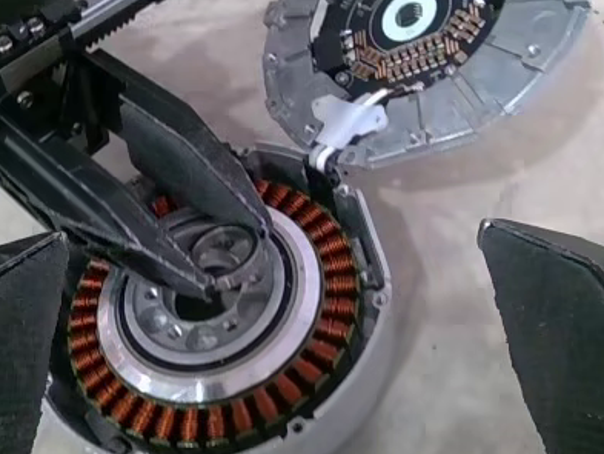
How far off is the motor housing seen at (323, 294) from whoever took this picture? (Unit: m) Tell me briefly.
Roughly 0.150 m from the viewpoint.
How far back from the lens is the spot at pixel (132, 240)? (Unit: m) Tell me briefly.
Approximately 0.138 m.
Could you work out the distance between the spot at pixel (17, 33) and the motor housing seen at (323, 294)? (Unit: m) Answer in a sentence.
It comes to 0.097 m.
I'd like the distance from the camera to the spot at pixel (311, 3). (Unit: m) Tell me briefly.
Looks like 0.184 m.
